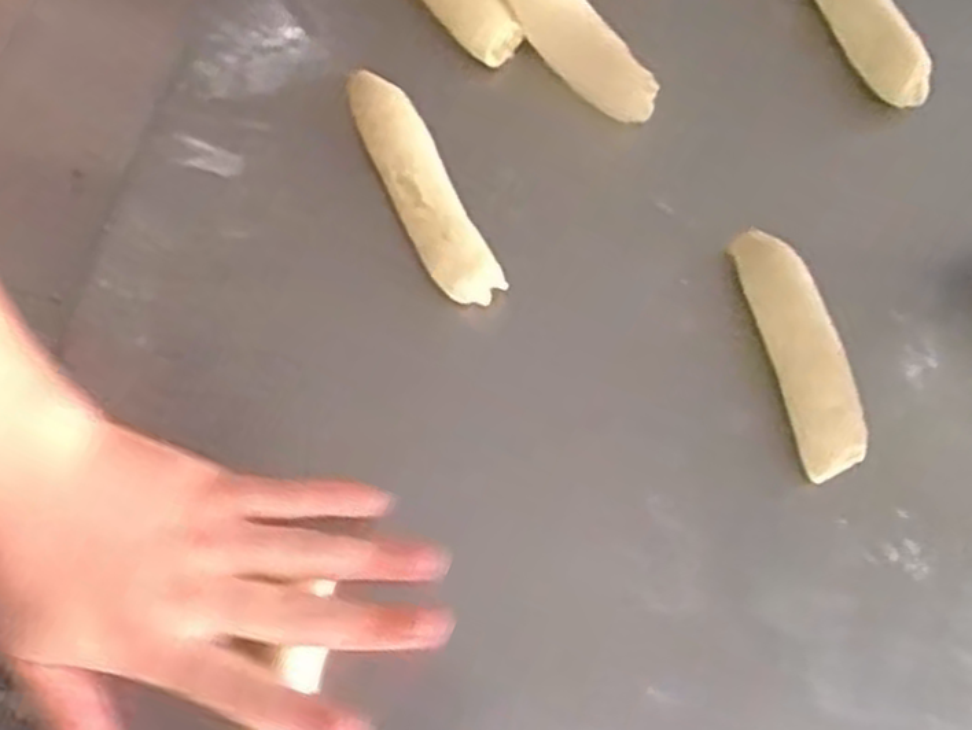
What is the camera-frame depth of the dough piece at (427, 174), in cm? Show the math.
Opposite edges: (359, 69), (484, 307)
True span across the line of sight ≈ 13.4 cm
Span in pixels = √((484 − 359)² + (307 − 69)²) = 269 px
Focal length ≈ 1040 px
Distance from the camera = focal length × true span / span in pixels = 1040 × 13.4 / 269 = 51.8 cm
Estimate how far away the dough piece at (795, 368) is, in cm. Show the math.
Opposite edges: (752, 228), (838, 476)
True span across the line of sight ≈ 12.3 cm
Span in pixels = √((838 − 752)² + (476 − 228)²) = 262 px
Distance from the camera = focal length × true span / span in pixels = 1040 × 12.3 / 262 = 48.8 cm
